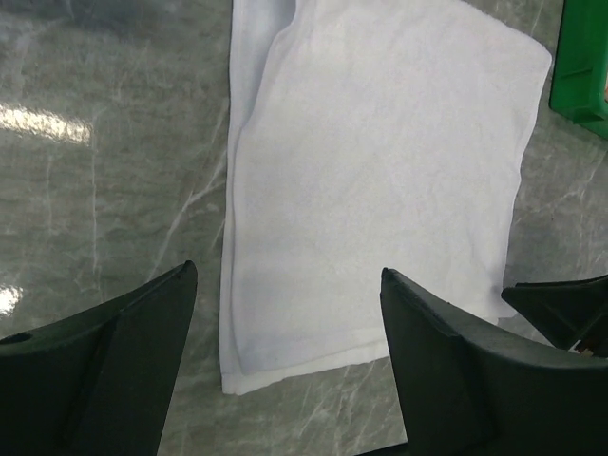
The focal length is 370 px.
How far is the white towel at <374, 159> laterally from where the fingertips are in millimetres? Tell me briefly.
67 millimeters to the right or so.
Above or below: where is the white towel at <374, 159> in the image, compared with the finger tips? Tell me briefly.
The white towel at <374, 159> appears above the finger tips in the image.
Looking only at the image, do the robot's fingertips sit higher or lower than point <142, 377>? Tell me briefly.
The robot's fingertips are higher in the image.
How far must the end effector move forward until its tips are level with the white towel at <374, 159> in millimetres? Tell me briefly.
Something like 177 millimeters.
